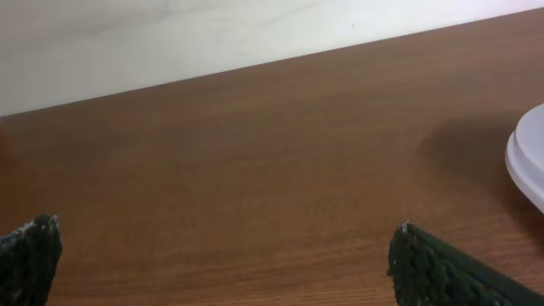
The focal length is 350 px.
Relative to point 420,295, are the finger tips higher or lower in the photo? higher
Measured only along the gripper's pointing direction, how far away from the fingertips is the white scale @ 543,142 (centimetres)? around 15.7 cm
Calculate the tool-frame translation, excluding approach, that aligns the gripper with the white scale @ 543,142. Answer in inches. right 9.3 in and down 2.4 in
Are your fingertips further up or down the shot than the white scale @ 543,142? down
